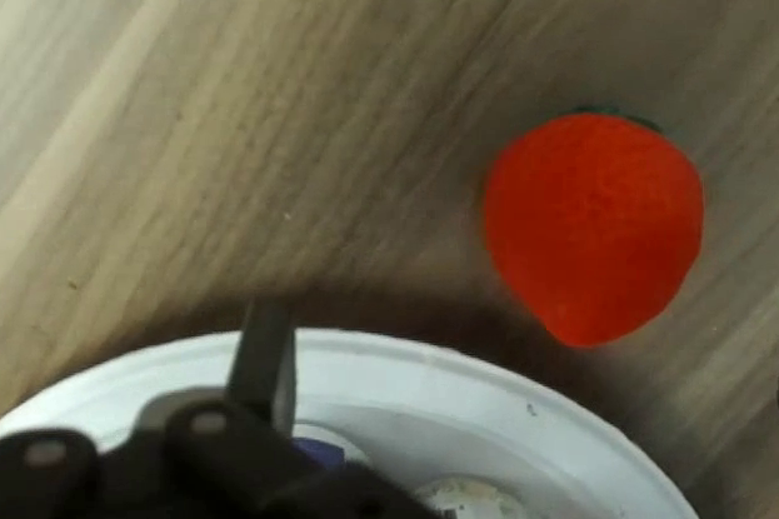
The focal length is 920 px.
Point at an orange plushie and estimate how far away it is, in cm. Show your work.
Pixel: (595, 229)
Opposite edges: (513, 140), (673, 299)
Apparent size = √((673 − 513)² + (299 − 140)²) = 226 px
Real size ≈ 4.4 cm
Depth = focal length × real size / apparent size = 920 × 4.4 / 226 = 17.9 cm
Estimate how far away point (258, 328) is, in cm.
14.2
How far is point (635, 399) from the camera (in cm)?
23.0
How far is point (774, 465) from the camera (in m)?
0.239
